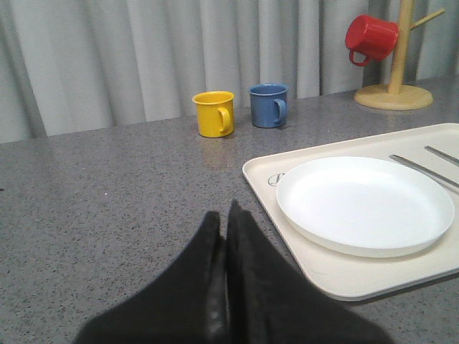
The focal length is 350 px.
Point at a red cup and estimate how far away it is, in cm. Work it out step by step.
Pixel: (371, 36)
Edge pixels: (345, 35), (392, 48)
Apparent size = √((392 - 345)² + (48 - 35)²) = 49 px
True size ≈ 9.2 cm
Distance = focal length × true size / apparent size = 350 × 9.2 / 49 = 65.7 cm
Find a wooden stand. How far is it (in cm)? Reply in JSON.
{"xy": [394, 96], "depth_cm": 73.2}
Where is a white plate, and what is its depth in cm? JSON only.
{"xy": [363, 207], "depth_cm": 40.5}
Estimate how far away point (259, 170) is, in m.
0.508
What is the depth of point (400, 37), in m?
0.691
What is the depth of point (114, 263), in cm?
35.8
